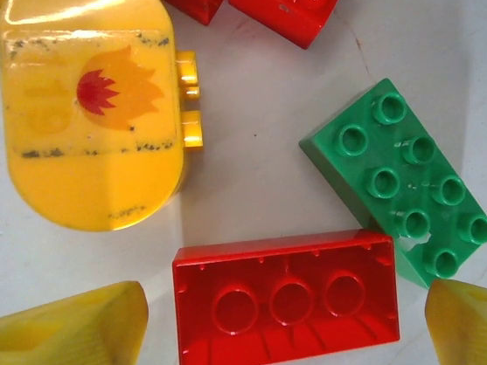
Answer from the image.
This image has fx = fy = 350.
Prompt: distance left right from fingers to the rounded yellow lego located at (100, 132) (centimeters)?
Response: 4.3 centimeters to the left.

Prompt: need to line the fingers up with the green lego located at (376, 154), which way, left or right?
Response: Right.

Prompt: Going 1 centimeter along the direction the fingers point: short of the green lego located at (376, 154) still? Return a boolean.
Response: True

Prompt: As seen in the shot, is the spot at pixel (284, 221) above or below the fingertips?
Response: Above.

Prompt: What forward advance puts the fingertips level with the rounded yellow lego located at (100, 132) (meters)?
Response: 0.005 meters.

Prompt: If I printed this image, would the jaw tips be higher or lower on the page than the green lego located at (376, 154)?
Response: Lower.

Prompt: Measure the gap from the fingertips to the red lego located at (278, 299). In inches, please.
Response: 0.2 inches.

